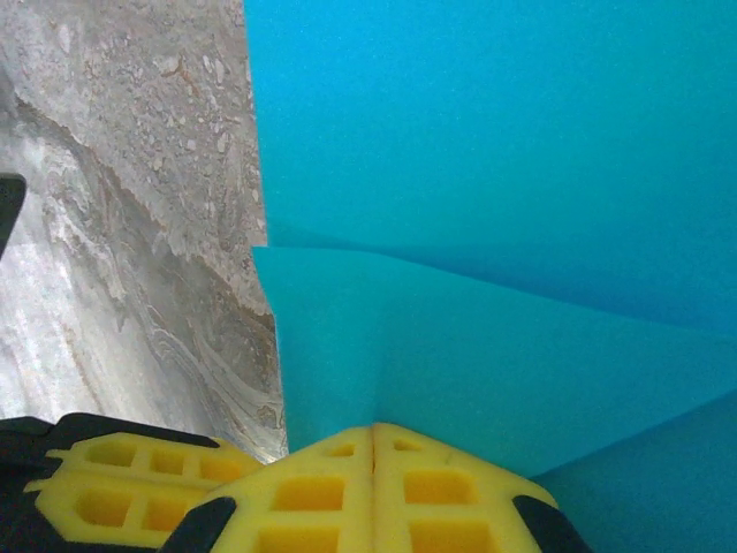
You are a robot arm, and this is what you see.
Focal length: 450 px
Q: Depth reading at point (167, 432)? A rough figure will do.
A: The depth is 0.12 m.
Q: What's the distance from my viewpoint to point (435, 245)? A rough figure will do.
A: The camera is 0.08 m from point (435, 245).
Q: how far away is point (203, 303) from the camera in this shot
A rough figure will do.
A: 0.14 m.
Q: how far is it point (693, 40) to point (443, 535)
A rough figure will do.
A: Around 0.07 m.
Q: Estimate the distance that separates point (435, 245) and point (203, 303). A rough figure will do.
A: It's about 0.09 m.
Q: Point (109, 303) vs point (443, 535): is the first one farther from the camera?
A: yes
